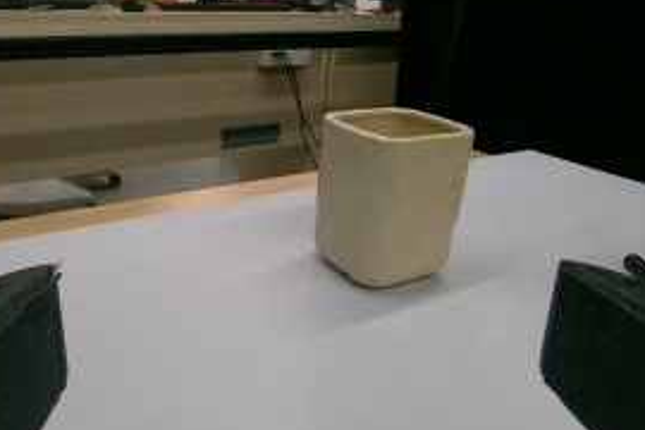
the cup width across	9.5 centimetres
